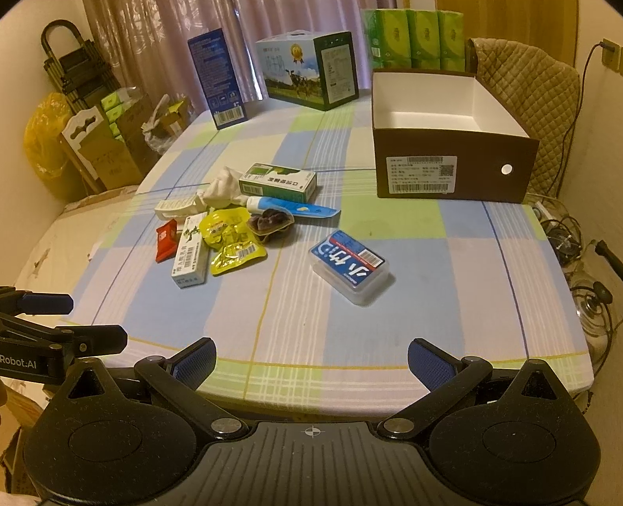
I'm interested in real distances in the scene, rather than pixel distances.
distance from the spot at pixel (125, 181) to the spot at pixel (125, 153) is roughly 0.167 metres
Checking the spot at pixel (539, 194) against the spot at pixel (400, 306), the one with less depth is the spot at pixel (400, 306).
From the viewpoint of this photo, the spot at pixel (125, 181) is 1.233 metres away.
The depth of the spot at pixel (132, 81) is 1.505 metres.
